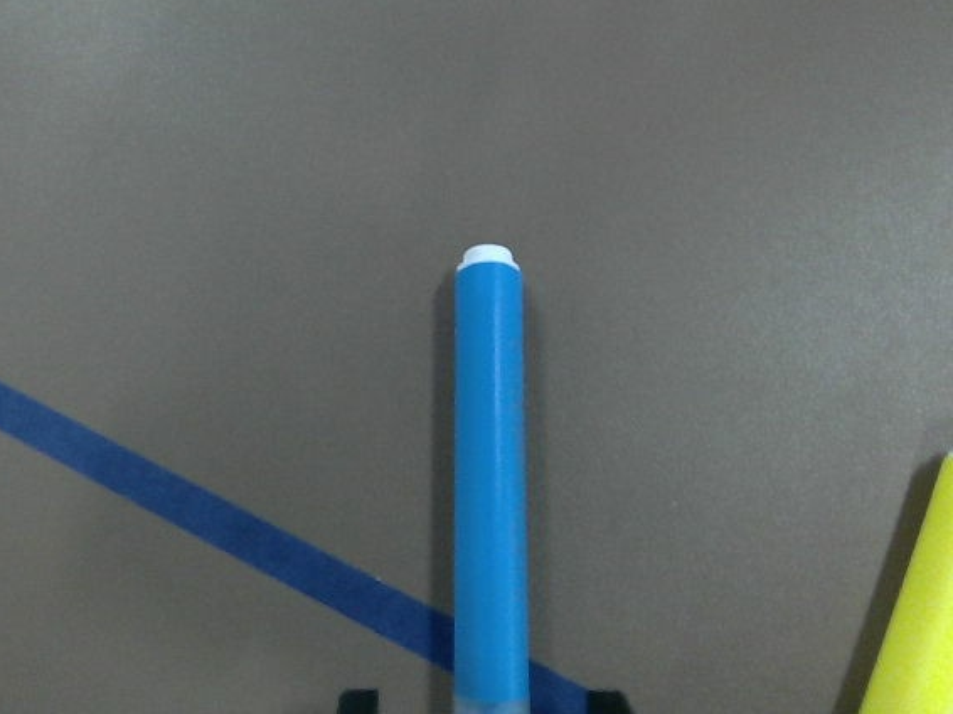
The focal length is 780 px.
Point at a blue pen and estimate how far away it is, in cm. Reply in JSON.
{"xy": [490, 482], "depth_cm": 16.6}
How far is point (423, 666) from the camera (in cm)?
16.7
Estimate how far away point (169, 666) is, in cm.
17.0
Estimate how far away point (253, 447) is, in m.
0.184
